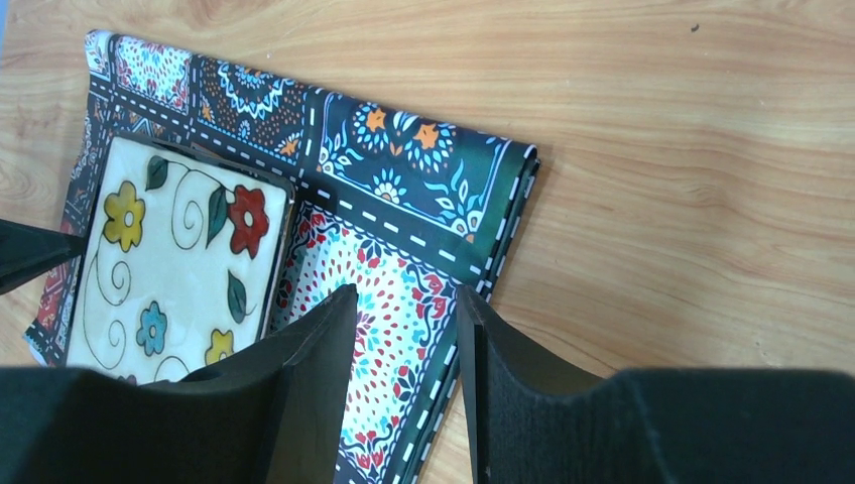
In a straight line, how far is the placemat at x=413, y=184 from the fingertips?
~6.1 cm
